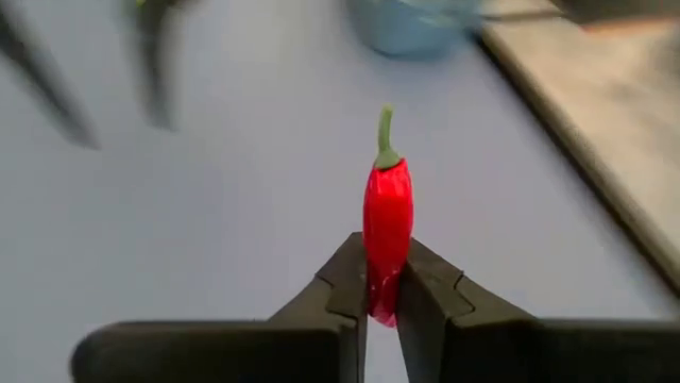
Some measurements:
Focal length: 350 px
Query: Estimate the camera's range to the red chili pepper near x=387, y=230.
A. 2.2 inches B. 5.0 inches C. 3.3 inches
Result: C
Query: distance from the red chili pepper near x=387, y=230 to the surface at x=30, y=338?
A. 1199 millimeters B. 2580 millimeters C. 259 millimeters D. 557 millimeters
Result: C
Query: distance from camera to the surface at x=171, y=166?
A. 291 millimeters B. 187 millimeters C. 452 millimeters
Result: A
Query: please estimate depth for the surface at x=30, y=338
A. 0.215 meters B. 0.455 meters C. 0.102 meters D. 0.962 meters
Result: A
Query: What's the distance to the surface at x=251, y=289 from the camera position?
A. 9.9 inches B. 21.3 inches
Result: A
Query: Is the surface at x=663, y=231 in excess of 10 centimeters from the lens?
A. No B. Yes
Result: B
